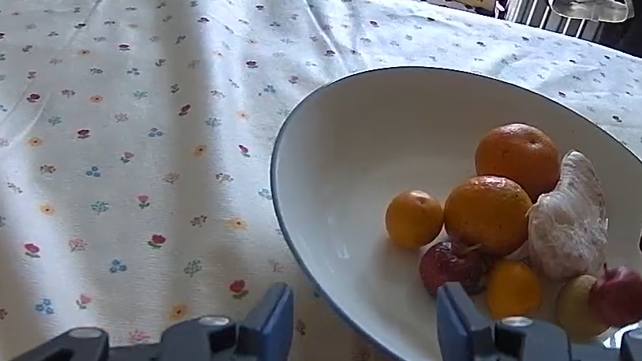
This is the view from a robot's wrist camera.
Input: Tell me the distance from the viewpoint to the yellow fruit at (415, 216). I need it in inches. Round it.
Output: The yellow fruit at (415, 216) sits about 10 in away.
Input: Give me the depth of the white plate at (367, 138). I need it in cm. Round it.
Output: Looks like 29 cm.
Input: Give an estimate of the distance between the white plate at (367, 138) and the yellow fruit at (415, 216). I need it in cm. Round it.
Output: That's roughly 6 cm.
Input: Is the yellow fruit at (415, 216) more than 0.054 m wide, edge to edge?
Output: No.
